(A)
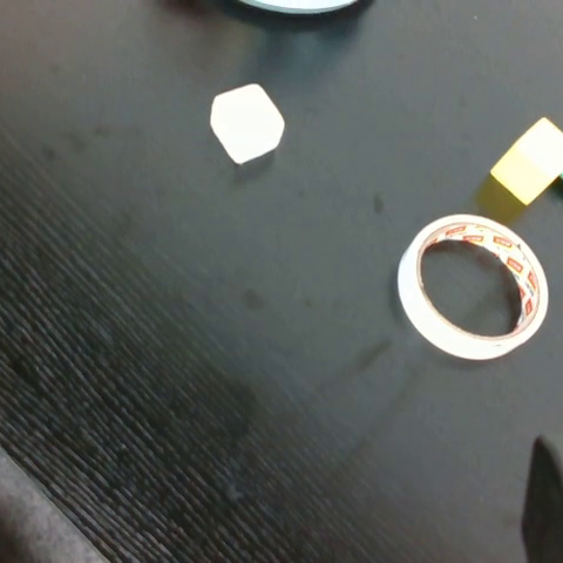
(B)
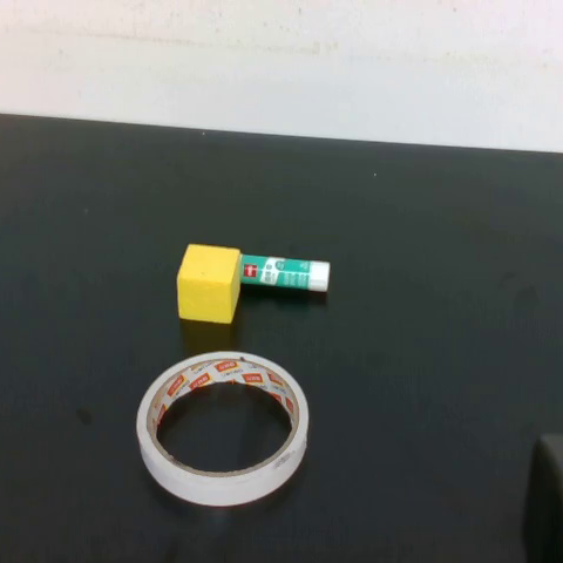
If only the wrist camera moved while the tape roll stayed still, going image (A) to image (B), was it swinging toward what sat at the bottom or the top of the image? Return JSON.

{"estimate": "the top"}

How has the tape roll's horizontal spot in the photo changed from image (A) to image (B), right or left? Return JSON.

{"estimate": "left"}

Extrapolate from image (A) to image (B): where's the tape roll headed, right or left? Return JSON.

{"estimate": "left"}

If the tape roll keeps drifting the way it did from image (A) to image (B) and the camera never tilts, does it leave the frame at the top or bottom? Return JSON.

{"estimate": "bottom"}

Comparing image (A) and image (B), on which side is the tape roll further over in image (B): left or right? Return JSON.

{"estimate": "left"}

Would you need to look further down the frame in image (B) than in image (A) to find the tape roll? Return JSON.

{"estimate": "yes"}

